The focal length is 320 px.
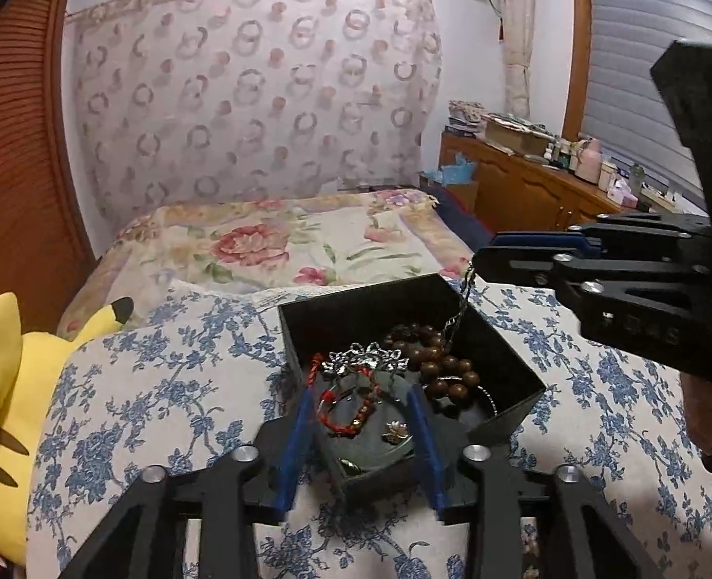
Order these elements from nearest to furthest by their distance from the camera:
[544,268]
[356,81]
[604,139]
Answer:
[544,268] → [604,139] → [356,81]

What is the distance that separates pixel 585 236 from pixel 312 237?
956 mm

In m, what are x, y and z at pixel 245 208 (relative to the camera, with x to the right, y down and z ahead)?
(-0.452, -0.337, 1.209)

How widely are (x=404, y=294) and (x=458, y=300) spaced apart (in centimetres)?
4.2

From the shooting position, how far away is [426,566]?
11.8 centimetres

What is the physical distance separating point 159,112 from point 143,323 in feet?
5.151

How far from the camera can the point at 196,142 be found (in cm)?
156.4

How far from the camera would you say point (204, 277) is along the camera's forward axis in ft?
2.676

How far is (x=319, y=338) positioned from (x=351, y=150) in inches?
76.35

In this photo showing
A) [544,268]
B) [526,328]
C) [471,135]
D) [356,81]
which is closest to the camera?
[544,268]

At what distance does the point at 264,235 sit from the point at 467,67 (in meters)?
1.925

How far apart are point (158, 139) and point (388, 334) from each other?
76.57 inches

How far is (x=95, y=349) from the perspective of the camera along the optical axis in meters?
0.232

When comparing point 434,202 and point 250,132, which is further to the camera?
point 250,132

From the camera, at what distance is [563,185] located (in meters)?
1.206

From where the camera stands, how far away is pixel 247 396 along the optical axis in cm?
21.0

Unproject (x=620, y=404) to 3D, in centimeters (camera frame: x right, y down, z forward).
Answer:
(24.4, 9.9, 19.9)

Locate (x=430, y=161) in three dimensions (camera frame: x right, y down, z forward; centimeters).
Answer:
(53.3, -94.0, 212.0)

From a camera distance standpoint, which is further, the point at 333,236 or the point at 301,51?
the point at 301,51

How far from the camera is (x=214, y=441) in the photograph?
17.8 centimetres

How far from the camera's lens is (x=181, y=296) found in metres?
0.652

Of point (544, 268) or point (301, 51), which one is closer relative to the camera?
point (544, 268)

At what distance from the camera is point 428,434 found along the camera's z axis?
0.082 meters
